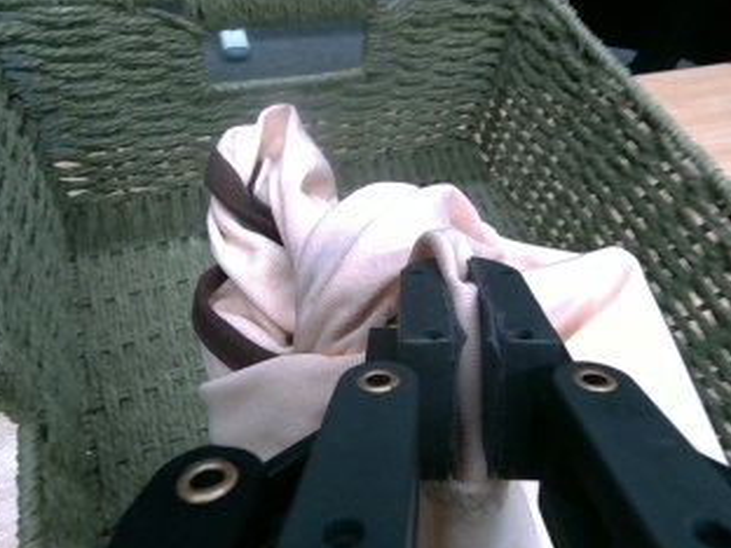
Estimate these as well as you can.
1. Depth estimate for the pink cloth at [378, 300], please. [m] Leave out the unit.
0.128
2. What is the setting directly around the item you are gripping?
It is inside a green woven basket.
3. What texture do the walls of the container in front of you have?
Woven, rope-like strands
4. Can you measure the pink cloth at [378, 300] to the point at [130, 394] in m? Leave out the unit.
0.162
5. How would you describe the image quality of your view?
The image is somewhat soft and grainy, with a washed-out bright area on the right side of the fabric.
6. Of the point at [652, 425] and the point at [190, 190], which has the smaller depth?
point at [652, 425]
